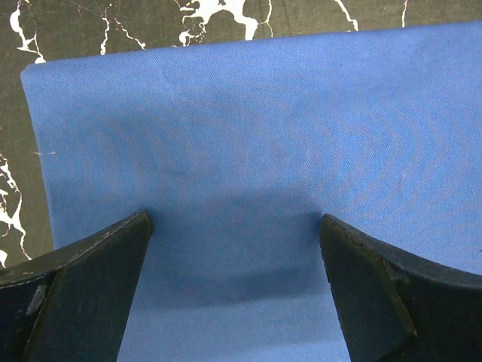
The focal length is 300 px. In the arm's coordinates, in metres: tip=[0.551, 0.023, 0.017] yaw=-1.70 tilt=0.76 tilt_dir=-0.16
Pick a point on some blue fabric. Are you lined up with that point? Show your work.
Blue fabric: at (239, 141)
Where the gripper would land if it went straight down: (231, 219)
Offset right in the image ≈ 0.003 m
Offset up in the image ≈ 0.039 m
Image right, in the arm's axes = (cos(yaw), sin(yaw)) = (cos(-1.70), sin(-1.70)) = (-0.129, -0.992)
Image up, in the arm's axes = (-sin(yaw), cos(yaw)) = (0.992, -0.129)
Move = offset right * image right + offset up * image up = 0.003 * (-0.129, -0.992) + 0.039 * (0.992, -0.129) = (0.038, -0.008) m
Goal = tip + move = (0.551, 0.023) + (0.038, -0.008) = (0.589, 0.015) m
Distance to move = sqrt(0.038^2 + (-0.008)^2) = 0.039 m
Lined up (within 0.02 m)? 0.039 >= 0.02, so no
